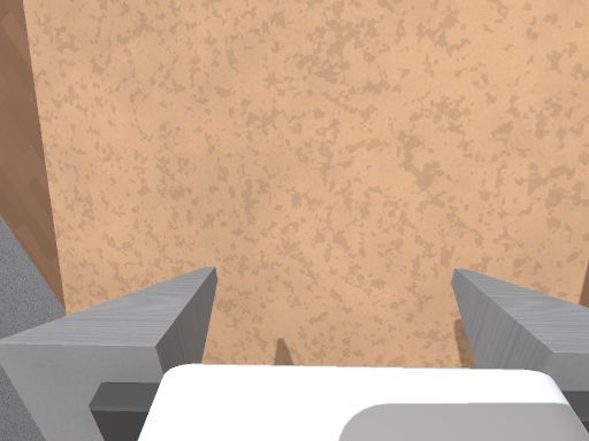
* **sideways offset of the box seen at 316,163 from fingertips:** Left 0.2 inches
* **sideways offset of point 134,17 from fingertips:** Left 3.0 inches
* **sideways offset of point 226,163 from fingertips:** Left 1.6 inches
